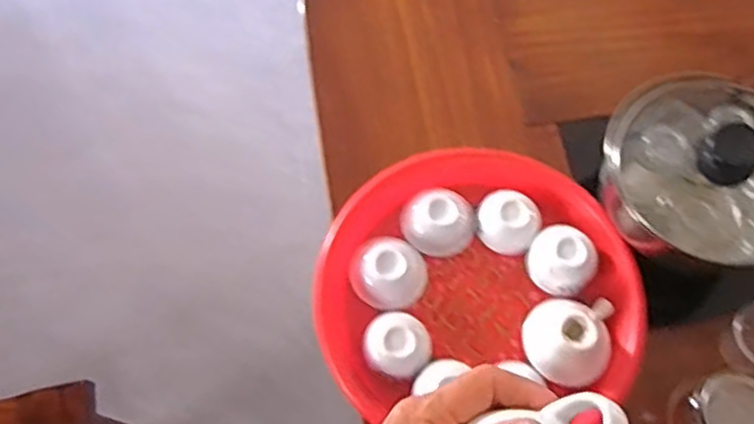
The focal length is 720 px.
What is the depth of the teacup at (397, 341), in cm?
56.8
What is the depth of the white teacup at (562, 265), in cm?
59.0
